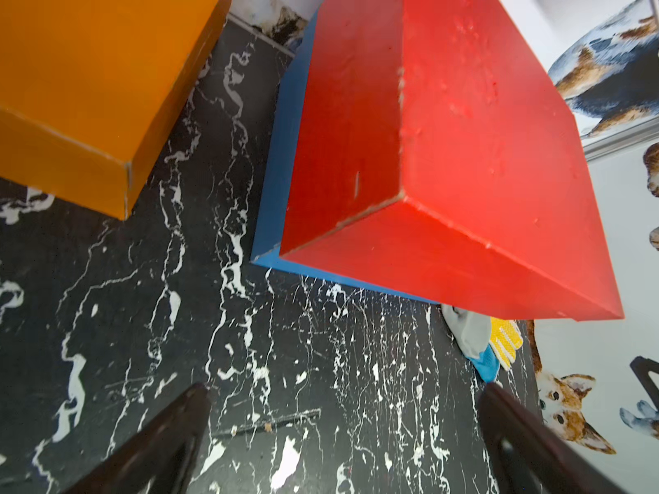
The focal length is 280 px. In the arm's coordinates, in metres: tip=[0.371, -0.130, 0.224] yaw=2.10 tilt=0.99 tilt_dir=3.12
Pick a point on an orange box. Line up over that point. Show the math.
Orange box: pixel (78, 76)
Where the gripper would land: (202, 363)
Error right in the image ~ -0.107 m
Error up in the image ~ 0.145 m
Image right, in the arm's axes = (cos(yaw), sin(yaw)) = (cos(2.10), sin(2.10)) = (-0.505, 0.863)
Image up, in the arm's axes = (-sin(yaw), cos(yaw)) = (-0.863, -0.505)
Move = error right * image right + error up * image up = -0.107 * (-0.505, 0.863) + 0.145 * (-0.863, -0.505) = (-0.071, -0.166) m
Goal = tip + move = (0.371, -0.130) + (-0.071, -0.166) = (0.300, -0.296) m
Length of the move = sqrt((-0.071)**2 + (-0.166)**2) = 0.181 m
Lined up before the move (within 0.02 m)? 0.181 >= 0.02, so no
